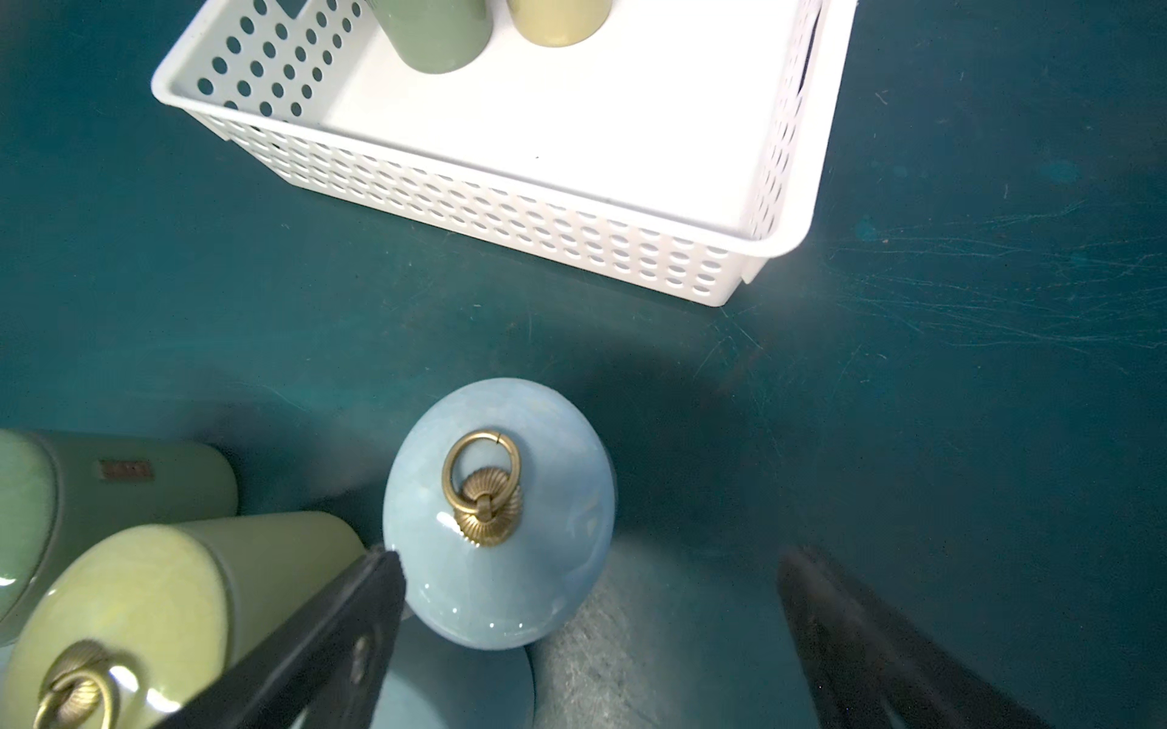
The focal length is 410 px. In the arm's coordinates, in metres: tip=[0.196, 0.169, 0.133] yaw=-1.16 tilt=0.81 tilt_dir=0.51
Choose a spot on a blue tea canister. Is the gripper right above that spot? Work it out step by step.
Blue tea canister: pixel (500, 494)
Spot straight below the gripper: (599, 555)
Offset right in the image ~ -0.030 m
Offset up in the image ~ 0.018 m
Image right, in the arm's axes = (cos(yaw), sin(yaw)) = (cos(-1.16), sin(-1.16)) = (0.399, -0.917)
Image up, in the arm's axes = (-sin(yaw), cos(yaw)) = (0.917, 0.399)
Move = offset right * image right + offset up * image up = -0.030 * (0.399, -0.917) + 0.018 * (0.917, 0.399) = (0.005, 0.035) m
Target = tip + move = (0.196, 0.169) + (0.005, 0.035) = (0.201, 0.204) m
Length of the move = sqrt(0.005**2 + 0.035**2) = 0.035 m
Lined up (within 0.02 m)? 0.035 >= 0.02, so no
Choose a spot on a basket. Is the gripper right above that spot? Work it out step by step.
Basket: pixel (626, 155)
Spot straight below the gripper: (599, 555)
Offset right in the image ~ 0.012 m
Offset up in the image ~ 0.224 m
Image right, in the arm's axes = (cos(yaw), sin(yaw)) = (cos(-1.16), sin(-1.16)) = (0.399, -0.917)
Image up, in the arm's axes = (-sin(yaw), cos(yaw)) = (0.917, 0.399)
Move = offset right * image right + offset up * image up = 0.012 * (0.399, -0.917) + 0.224 * (0.917, 0.399) = (0.210, 0.078) m
Target = tip + move = (0.196, 0.169) + (0.210, 0.078) = (0.406, 0.247) m
Length of the move = sqrt(0.210**2 + 0.078**2) = 0.224 m
Lined up (within 0.02 m)? 0.224 >= 0.02, so no
